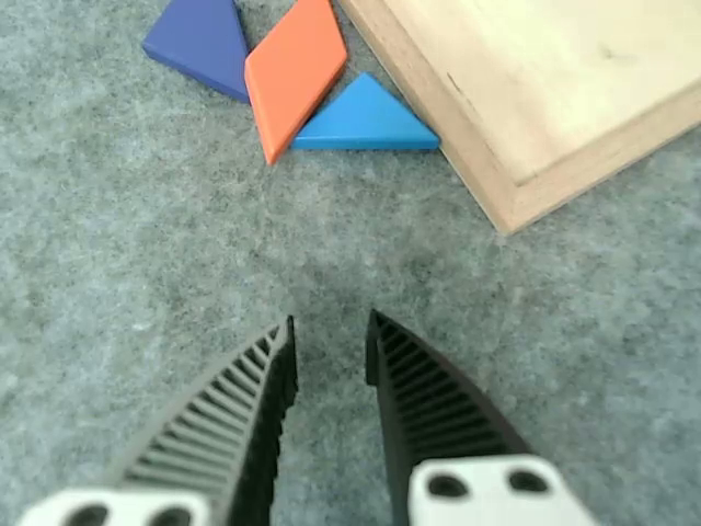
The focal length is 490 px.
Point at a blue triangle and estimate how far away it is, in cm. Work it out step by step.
Pixel: (360, 117)
Endpoints: (365, 72), (365, 148)
Size in pixels = 148 - 72 = 76 px
Physical size ≈ 2.5 cm
Depth = focal length * physical size / size in pixels = 490 * 2.5 / 76 = 16.1 cm
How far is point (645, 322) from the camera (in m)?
0.15
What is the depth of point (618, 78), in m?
0.16
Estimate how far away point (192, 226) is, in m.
0.16
